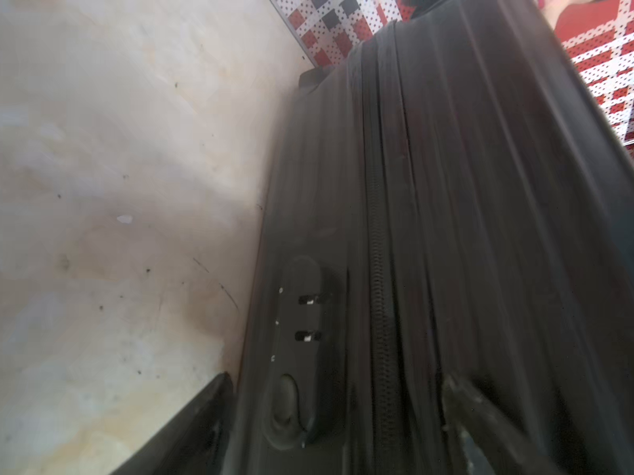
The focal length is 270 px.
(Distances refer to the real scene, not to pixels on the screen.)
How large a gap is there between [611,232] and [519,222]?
28 mm

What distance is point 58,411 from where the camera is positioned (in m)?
0.114

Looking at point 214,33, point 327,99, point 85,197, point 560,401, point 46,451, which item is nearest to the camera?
point 560,401

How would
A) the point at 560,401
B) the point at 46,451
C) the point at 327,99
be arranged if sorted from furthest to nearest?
the point at 327,99 → the point at 46,451 → the point at 560,401

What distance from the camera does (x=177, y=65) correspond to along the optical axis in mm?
198

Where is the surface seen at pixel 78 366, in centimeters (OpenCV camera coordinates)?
(-10.2, 5.2, 12.2)

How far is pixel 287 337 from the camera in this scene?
0.134 m

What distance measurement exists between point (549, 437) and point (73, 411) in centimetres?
17.6

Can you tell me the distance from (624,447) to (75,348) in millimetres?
198

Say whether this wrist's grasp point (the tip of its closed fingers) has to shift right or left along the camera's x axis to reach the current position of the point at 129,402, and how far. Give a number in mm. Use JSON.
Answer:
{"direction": "left", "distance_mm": 95}

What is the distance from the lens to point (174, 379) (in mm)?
149

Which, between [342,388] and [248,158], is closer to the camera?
[342,388]

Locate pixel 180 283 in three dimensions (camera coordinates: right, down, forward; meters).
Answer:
(-0.079, 0.025, 0.164)

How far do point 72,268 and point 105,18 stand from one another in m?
0.142

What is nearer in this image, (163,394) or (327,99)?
(163,394)

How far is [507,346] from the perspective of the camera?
0.091m

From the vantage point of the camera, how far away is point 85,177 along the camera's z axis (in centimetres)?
14.1

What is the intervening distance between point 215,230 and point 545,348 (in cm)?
18.5

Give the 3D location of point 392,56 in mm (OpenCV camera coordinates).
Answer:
(54, -120, 184)

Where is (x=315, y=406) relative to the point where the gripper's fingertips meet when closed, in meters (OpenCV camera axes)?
(-0.007, 0.016, 0.016)

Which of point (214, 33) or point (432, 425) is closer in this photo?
point (432, 425)

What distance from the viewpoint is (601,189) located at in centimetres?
9.4

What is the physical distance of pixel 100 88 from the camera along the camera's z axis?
15.6cm

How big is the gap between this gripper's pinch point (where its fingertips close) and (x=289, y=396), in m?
0.034

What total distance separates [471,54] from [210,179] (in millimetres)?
184

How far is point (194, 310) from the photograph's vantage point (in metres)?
0.166

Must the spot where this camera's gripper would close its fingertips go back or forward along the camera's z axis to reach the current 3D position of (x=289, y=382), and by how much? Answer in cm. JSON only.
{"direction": "forward", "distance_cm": 2.7}
